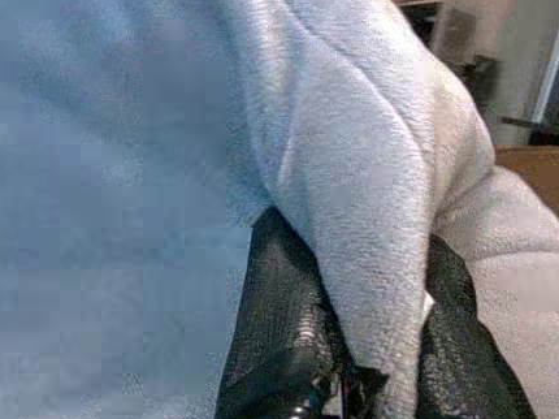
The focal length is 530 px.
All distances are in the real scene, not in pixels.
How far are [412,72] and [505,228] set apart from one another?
0.223ft

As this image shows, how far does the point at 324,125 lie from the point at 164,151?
48 millimetres

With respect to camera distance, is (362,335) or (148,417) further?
(148,417)

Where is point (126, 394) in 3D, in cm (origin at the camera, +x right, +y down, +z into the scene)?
(-2.9, 3.5, 10.2)

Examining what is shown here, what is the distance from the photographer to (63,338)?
0.368ft

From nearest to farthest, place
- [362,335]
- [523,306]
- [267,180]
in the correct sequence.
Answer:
1. [362,335]
2. [267,180]
3. [523,306]

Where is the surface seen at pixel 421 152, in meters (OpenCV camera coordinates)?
(0.018, -0.007, 0.066)

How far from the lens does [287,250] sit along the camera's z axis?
6.8 centimetres

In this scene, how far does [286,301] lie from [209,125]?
0.166ft

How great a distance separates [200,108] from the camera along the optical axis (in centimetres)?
10.3

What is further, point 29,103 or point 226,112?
point 29,103

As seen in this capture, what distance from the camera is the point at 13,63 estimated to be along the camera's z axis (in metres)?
0.12

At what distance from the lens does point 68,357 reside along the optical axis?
0.11 metres

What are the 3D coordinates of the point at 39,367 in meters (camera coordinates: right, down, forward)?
(-0.050, 0.033, 0.114)

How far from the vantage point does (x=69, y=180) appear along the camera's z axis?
0.12 meters

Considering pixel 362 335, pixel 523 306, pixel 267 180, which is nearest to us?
pixel 362 335

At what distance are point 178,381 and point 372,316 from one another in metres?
0.05

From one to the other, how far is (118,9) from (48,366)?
0.07 meters

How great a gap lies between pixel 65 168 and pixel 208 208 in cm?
3.5

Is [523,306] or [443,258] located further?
[523,306]

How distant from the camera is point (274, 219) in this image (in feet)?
0.25

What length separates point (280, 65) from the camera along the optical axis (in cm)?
8.3

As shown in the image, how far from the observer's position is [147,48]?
0.353 ft
